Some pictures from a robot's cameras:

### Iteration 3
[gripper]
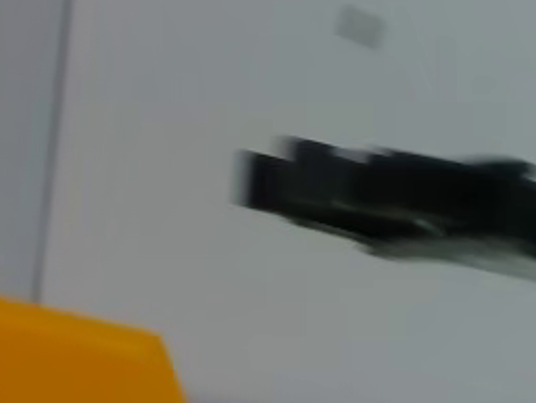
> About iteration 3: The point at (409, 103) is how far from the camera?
around 31.2 inches
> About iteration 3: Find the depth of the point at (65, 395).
around 21.1 inches

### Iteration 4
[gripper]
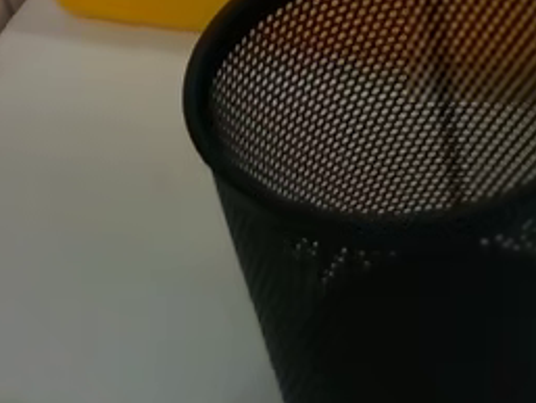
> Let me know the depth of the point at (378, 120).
around 11.1 inches
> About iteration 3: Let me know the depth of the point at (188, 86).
around 32.5 inches
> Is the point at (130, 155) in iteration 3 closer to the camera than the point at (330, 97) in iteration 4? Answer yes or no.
no
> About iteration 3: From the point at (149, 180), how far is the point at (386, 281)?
around 6.7 inches
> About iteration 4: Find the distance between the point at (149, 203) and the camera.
around 14.4 inches
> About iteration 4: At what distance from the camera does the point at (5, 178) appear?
around 15.2 inches
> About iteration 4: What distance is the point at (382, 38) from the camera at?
around 10.6 inches
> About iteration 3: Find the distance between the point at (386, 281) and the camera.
around 31.7 inches
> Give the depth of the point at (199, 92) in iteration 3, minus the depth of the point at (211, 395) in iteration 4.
20.1 inches
